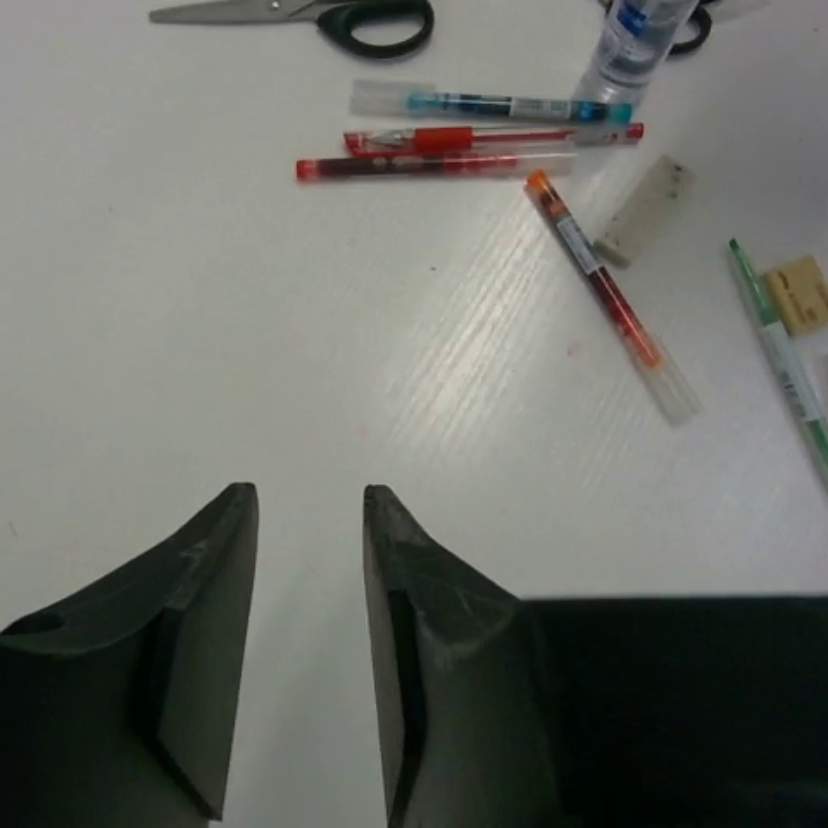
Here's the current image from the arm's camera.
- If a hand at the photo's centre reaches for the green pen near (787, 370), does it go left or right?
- Right
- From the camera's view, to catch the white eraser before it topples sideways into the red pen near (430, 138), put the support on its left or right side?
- Left
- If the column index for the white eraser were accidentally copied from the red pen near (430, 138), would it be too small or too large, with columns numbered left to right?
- Too small
